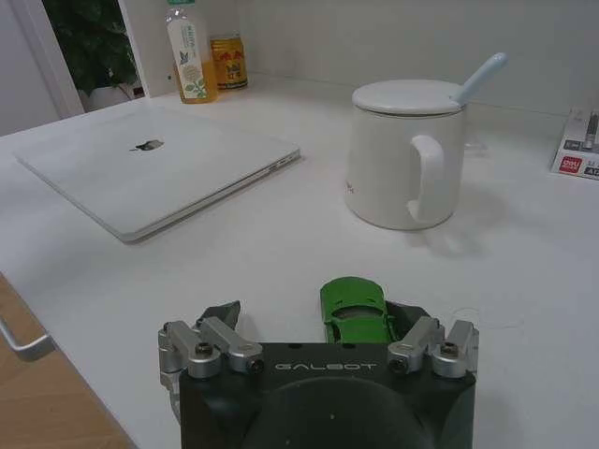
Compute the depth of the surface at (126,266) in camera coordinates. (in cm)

27.0

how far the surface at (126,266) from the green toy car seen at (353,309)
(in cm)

17.3

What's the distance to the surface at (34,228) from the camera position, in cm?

31.9

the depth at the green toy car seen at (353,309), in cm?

19.8

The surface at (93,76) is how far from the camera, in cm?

214.9

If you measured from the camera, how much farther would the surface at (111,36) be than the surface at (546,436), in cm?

203.3

